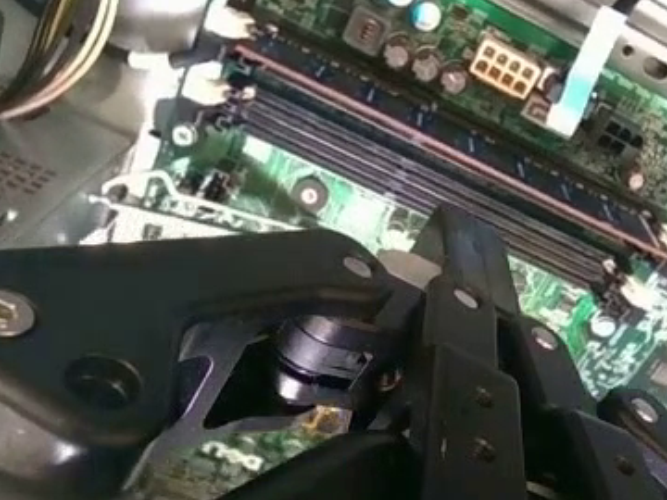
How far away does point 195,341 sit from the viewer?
0.295ft

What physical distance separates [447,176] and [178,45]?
9.3cm

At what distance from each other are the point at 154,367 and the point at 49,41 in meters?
0.179

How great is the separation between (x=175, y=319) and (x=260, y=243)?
2.6cm

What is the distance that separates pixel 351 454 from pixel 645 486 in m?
0.036

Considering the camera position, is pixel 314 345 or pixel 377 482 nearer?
pixel 377 482

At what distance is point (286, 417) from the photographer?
0.107 metres

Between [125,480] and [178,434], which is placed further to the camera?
[178,434]

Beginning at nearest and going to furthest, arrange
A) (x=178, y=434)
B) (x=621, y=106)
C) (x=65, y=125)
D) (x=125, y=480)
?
(x=125, y=480), (x=178, y=434), (x=621, y=106), (x=65, y=125)

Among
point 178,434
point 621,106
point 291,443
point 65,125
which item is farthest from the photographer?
point 291,443

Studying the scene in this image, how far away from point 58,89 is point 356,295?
15.5 centimetres

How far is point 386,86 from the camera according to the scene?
0.214 m

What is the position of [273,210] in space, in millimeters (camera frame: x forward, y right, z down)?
(249, -19, -13)

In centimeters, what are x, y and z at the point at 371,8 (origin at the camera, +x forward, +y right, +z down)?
(21.2, 1.1, -6.9)

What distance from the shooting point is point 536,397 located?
10.4cm

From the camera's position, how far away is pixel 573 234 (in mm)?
233

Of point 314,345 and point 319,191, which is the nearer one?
point 314,345

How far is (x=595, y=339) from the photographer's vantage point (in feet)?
0.839

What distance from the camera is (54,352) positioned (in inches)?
2.89

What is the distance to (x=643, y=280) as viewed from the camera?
0.740 ft

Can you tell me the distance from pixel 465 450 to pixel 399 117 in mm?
131

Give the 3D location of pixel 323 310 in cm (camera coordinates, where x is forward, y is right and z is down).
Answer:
(10.7, -0.1, 0.9)

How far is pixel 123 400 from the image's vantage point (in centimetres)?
7.3
